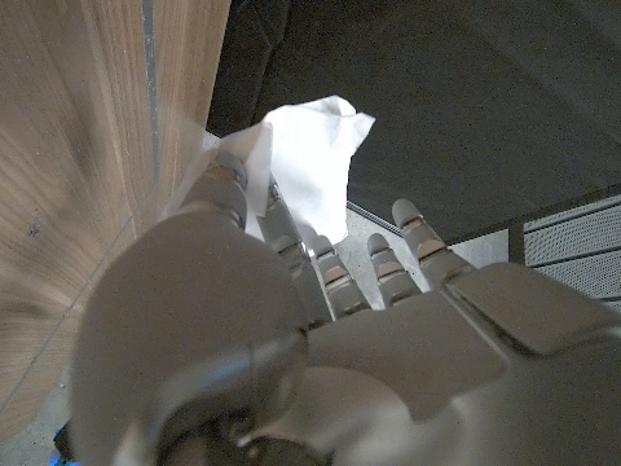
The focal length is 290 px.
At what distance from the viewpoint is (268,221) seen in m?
0.133

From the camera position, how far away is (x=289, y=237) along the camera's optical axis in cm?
13.1

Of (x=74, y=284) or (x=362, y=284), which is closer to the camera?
(x=74, y=284)

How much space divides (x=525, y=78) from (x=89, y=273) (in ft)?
2.626

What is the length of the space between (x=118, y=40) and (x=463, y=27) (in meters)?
0.477

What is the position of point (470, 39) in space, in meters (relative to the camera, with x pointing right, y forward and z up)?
(0.259, 0.467, 0.287)

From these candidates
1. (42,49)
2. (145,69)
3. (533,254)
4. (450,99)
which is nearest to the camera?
(42,49)

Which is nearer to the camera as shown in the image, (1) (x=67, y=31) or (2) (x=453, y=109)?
(1) (x=67, y=31)

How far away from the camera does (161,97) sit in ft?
1.447

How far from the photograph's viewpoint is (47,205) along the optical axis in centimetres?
30.0

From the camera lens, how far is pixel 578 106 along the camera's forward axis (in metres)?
0.492

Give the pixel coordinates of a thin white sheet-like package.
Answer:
(313, 161)

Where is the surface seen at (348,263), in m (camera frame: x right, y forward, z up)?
(0.139, 1.033, -0.102)

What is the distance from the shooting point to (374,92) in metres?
0.603

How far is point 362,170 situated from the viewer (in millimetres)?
817

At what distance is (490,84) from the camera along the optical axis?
1.680 ft

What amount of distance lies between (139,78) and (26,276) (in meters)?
0.240

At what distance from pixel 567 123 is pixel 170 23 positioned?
66.7 cm
